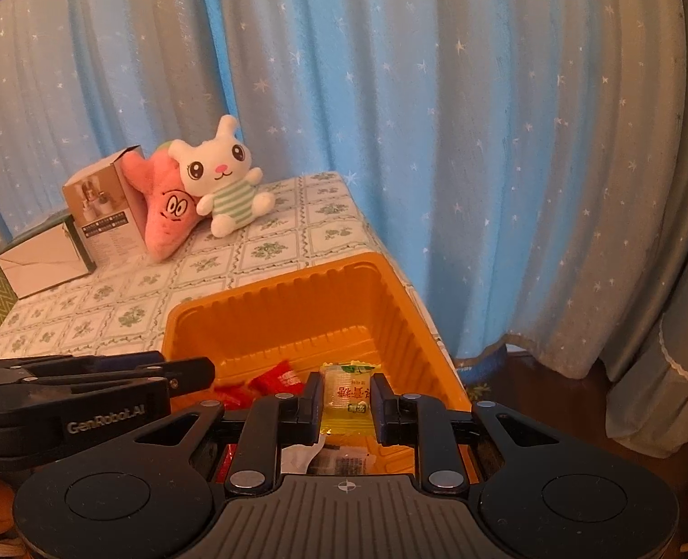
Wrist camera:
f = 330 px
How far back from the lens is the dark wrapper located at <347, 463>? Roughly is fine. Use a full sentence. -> The range from the camera to the dark wrapper located at <347, 463> is 8in.
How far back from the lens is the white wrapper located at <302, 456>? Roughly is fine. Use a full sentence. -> The range from the camera to the white wrapper located at <302, 456> is 8in.
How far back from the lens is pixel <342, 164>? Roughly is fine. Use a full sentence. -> The range from the camera to pixel <342, 164> is 29in.
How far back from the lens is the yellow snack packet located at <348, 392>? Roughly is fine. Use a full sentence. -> The range from the camera to the yellow snack packet located at <348, 392> is 5in.
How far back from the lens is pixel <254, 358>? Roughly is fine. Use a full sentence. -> The range from the camera to pixel <254, 358> is 13in.
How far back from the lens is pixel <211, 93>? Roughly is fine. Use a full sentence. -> The range from the camera to pixel <211, 93> is 23in.
